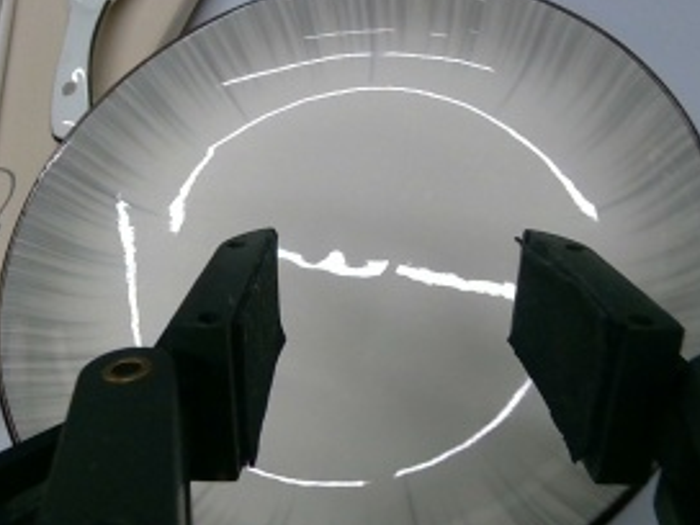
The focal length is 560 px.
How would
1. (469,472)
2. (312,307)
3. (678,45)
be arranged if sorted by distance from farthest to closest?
(678,45) → (312,307) → (469,472)

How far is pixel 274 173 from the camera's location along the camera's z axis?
185 millimetres

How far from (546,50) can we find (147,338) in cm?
14.4

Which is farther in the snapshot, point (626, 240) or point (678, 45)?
point (678, 45)

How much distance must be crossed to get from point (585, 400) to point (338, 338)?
0.293 feet

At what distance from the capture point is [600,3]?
20.2 centimetres

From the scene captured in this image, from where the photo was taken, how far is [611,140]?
149mm

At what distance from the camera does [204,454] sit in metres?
0.076

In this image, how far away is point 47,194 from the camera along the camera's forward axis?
0.166 metres

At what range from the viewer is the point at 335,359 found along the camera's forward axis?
156 mm

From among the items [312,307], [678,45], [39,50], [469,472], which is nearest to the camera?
[469,472]

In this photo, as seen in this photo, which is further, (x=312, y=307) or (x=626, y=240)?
(x=312, y=307)

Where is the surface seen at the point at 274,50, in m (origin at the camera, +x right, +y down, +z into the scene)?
(-0.026, -0.073, 0.192)

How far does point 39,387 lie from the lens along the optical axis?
142mm

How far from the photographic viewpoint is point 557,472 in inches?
5.14

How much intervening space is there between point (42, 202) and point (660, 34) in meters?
0.209

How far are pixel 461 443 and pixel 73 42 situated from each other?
0.211 meters

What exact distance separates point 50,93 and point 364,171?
0.478ft

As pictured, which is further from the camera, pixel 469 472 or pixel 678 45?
pixel 678 45

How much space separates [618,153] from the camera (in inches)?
5.77

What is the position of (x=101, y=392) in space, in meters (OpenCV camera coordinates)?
(-0.029, 0.015, 0.065)

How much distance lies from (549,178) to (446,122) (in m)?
0.038

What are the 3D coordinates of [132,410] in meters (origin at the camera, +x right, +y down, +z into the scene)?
(-0.024, 0.016, 0.062)
